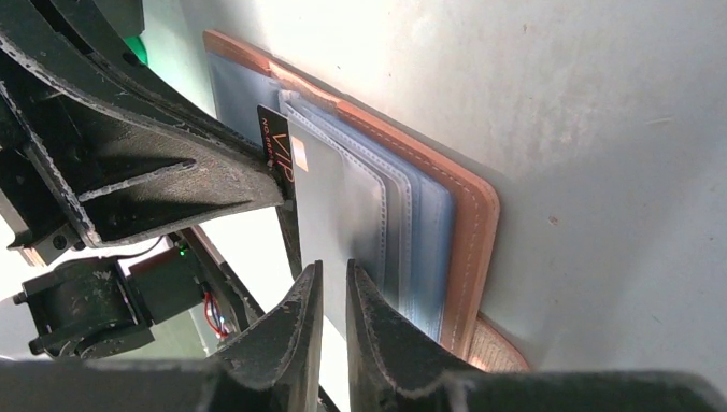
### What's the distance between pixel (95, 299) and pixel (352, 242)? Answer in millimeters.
Looks like 330 millimeters.

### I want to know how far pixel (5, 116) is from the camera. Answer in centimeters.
15.6 centimeters, roughly.

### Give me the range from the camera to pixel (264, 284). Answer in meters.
The depth is 0.304 meters.

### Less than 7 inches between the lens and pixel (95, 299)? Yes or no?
No

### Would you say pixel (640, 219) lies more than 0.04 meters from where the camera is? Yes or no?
Yes

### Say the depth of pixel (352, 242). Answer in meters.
Looks like 0.148 meters.

